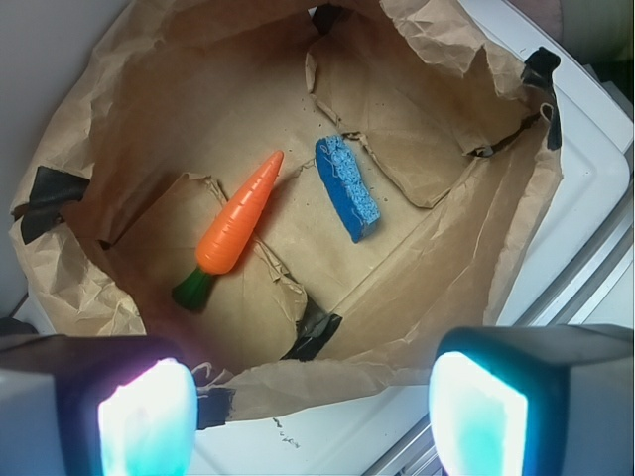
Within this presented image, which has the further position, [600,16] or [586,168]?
[600,16]

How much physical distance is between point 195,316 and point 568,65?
35.3 cm

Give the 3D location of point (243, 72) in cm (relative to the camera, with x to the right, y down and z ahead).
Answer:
(-4.5, -13.3, 25.1)

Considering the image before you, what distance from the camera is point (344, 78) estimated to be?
0.815ft

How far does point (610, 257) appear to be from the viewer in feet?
0.721

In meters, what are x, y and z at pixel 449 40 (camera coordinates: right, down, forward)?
(0.069, -0.094, 0.145)

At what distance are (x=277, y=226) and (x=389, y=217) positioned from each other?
0.085 meters

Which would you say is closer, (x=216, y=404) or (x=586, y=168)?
(x=216, y=404)

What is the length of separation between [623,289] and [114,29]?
391 millimetres

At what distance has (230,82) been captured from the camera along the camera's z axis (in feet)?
0.820

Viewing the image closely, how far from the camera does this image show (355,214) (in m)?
0.222

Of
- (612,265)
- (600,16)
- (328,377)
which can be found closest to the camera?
(328,377)

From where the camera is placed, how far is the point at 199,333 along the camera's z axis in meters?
0.245

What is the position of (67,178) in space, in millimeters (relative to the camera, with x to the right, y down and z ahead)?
(-119, -33, 160)

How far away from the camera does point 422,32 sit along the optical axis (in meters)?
0.149

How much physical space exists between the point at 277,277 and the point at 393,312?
0.083m

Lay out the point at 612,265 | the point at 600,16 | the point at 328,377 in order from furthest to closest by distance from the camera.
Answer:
the point at 600,16, the point at 612,265, the point at 328,377

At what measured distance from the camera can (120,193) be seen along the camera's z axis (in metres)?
0.243

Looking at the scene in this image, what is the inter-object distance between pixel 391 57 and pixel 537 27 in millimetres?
137

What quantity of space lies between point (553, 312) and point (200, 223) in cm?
26.8

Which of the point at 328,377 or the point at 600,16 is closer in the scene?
the point at 328,377

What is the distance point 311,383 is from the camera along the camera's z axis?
12.1cm

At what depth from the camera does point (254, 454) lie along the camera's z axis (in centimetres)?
24.3
